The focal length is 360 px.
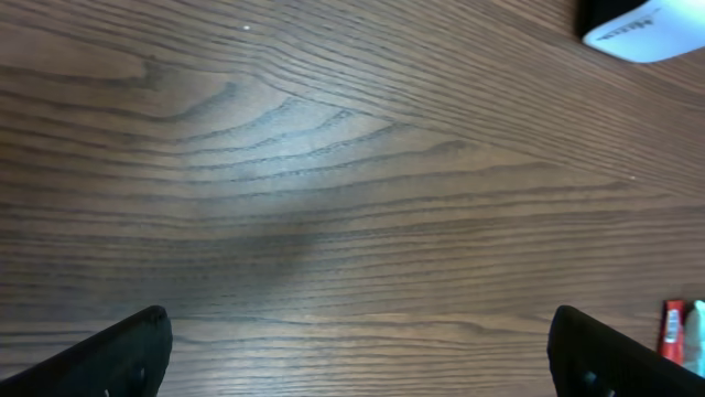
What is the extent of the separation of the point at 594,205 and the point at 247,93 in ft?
0.945

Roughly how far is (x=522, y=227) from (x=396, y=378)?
0.468 feet

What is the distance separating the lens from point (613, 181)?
30.4 cm

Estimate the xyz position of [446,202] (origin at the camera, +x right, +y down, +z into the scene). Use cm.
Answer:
(6.1, 0.2, 23.7)

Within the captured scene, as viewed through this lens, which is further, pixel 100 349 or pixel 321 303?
pixel 321 303

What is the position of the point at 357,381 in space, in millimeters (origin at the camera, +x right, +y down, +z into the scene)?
(2, 116, 228)

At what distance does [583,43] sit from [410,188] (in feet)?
0.600

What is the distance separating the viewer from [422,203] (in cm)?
22.9

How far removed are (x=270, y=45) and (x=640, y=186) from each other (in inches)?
13.37

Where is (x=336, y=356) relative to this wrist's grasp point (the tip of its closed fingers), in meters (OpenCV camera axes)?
(-0.010, 0.063, 0.124)

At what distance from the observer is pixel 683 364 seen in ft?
1.225

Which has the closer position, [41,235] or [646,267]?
[41,235]

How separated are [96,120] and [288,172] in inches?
3.47

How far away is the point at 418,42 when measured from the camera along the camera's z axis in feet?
0.697

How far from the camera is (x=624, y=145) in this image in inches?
11.95

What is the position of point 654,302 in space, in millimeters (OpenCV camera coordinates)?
(304, 104, 357)

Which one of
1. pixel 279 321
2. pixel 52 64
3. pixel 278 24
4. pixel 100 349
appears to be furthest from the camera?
pixel 279 321

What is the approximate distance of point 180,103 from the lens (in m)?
0.167

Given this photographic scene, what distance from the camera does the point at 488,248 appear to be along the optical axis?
0.844 ft

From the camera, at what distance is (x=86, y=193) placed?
15.7cm

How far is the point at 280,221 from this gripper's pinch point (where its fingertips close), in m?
0.108

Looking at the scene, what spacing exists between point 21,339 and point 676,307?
1.733 ft

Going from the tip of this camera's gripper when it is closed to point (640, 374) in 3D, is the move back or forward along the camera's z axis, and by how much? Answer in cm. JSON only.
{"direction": "back", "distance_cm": 3.4}

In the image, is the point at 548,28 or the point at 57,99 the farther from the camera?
the point at 548,28

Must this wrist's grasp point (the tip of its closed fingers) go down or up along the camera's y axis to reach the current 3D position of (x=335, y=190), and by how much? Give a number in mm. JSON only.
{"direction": "up", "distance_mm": 39}

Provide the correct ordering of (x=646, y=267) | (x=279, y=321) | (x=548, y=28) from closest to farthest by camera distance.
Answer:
(x=279, y=321) → (x=548, y=28) → (x=646, y=267)

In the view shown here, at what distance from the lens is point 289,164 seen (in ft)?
0.629
